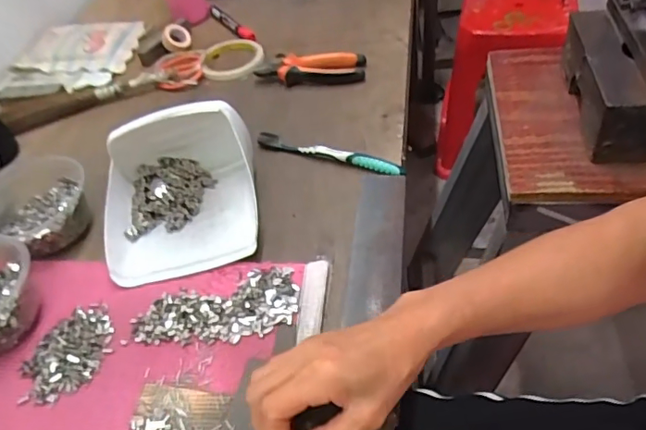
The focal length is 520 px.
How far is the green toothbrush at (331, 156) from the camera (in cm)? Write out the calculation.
Edges: (257, 138), (405, 171)
True span across the view ~ 17.3 cm
Apparent span = sqrt((405 - 257)**2 + (171 - 138)**2) = 152 px
Distance from the camera = focal length * true span / apparent span = 520 * 17.3 / 152 = 59.2 cm
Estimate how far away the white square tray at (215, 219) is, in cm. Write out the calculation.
Edges: (180, 105), (180, 277)
True span across the view ~ 17.4 cm
Apparent span = 277 - 105 = 172 px
Distance from the camera = focal length * true span / apparent span = 520 * 17.4 / 172 = 52.6 cm
